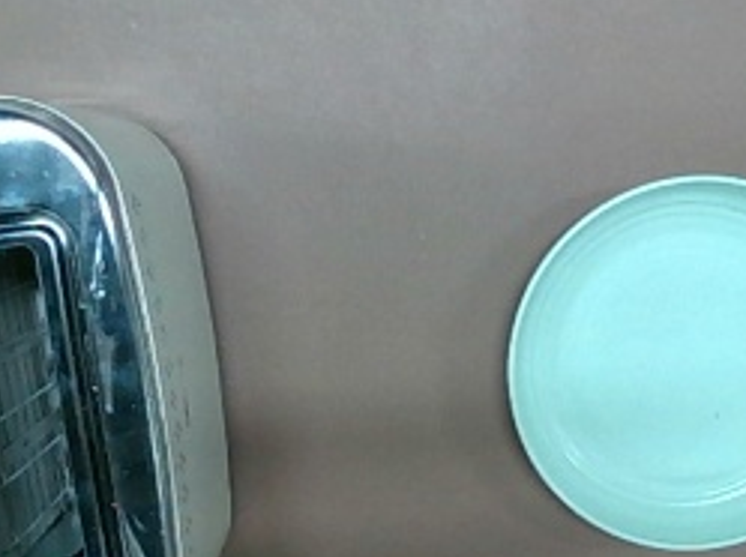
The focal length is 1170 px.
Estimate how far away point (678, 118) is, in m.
0.607
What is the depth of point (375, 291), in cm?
61.3
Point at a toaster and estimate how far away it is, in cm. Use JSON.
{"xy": [10, 235], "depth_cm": 42.0}
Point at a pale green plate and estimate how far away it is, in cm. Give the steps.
Pixel: (696, 348)
Endpoints: (696, 178), (696, 549)
Size in the image = 549 - 178 = 371 px
Actual size ≈ 19.8 cm
Depth = focal length · actual size / size in the image = 1170 · 19.8 / 371 = 62.4 cm
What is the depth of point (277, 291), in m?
0.611
